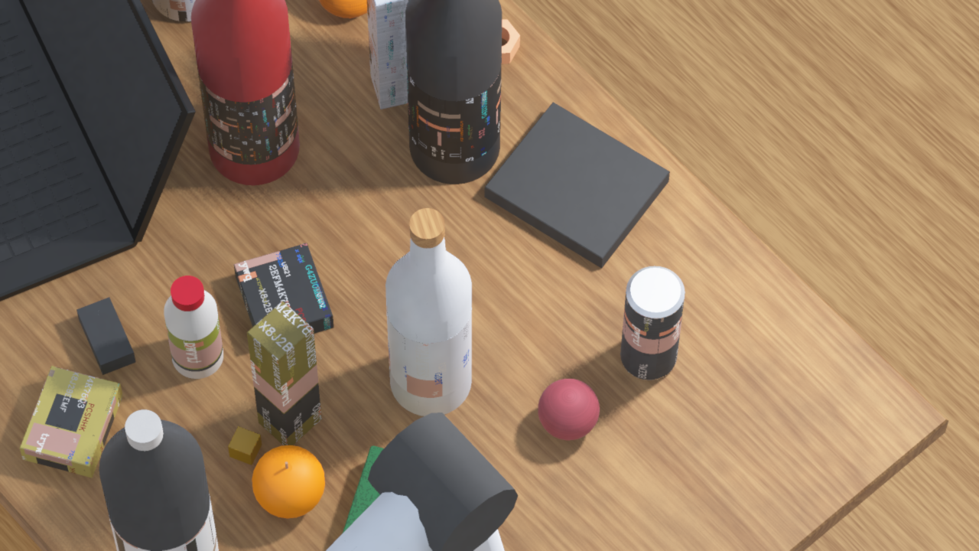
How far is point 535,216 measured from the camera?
315.5 cm

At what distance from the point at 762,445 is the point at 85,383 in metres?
0.63

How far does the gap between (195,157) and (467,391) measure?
36.6cm

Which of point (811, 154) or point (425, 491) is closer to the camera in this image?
point (425, 491)

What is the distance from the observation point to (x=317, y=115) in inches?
127.19

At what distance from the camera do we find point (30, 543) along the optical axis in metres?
3.91

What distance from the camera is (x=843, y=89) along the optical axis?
4.21m

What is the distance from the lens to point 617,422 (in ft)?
10.10

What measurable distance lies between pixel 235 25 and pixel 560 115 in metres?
0.39

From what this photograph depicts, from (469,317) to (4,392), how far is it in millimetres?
456

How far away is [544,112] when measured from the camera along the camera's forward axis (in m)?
3.21

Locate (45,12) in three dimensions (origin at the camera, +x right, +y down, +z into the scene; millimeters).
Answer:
(-431, -255, 3225)

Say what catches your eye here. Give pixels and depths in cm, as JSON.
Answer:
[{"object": "can", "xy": [652, 322], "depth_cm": 299.0}, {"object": "box", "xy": [577, 184], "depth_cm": 317.1}]

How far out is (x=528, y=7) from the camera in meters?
4.26

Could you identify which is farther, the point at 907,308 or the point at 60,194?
the point at 907,308

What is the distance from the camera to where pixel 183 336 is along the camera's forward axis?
3021 millimetres

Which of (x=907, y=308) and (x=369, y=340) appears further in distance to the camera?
(x=907, y=308)

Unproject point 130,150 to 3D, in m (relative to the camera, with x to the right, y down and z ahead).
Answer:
(-0.337, -0.117, 3.118)
